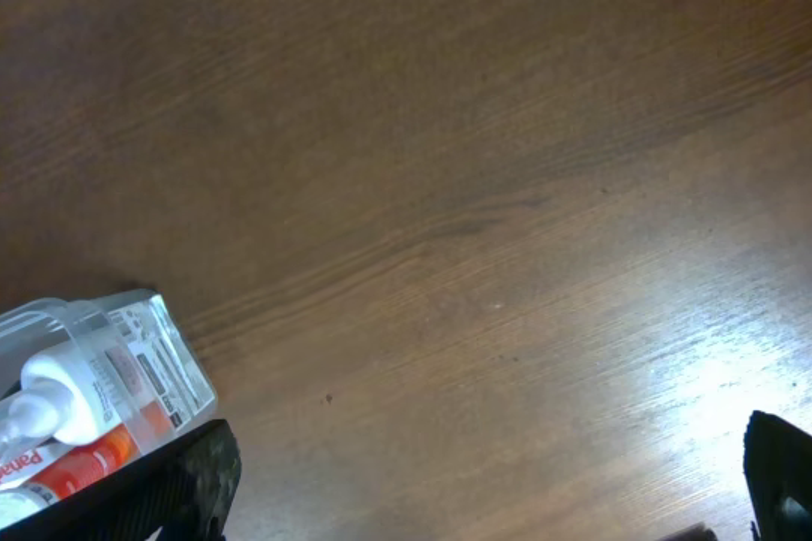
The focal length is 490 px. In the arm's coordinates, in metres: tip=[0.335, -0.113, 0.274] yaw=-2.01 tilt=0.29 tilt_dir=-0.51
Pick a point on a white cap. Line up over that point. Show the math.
White cap: at (41, 404)
Where the gripper would land: (467, 261)
Error right in the image ≈ -0.241 m
Error up in the image ≈ -0.067 m
Image right, in the arm's axes = (cos(yaw), sin(yaw)) = (cos(-2.01), sin(-2.01)) = (-0.425, -0.905)
Image up, in the arm's axes = (-sin(yaw), cos(yaw)) = (0.905, -0.425)
Move = error right × image right + error up × image up = -0.241 × (-0.425, -0.905) + (-0.067) × (0.905, -0.425) = (0.042, 0.247) m
Goal = tip + move = (0.335, -0.113) + (0.042, 0.247) = (0.377, 0.134) m
Length of the move = √(0.042² + 0.247²) = 0.251 m
Lined up before the move (within 0.02 m)? 0.251 ≥ 0.02, so no
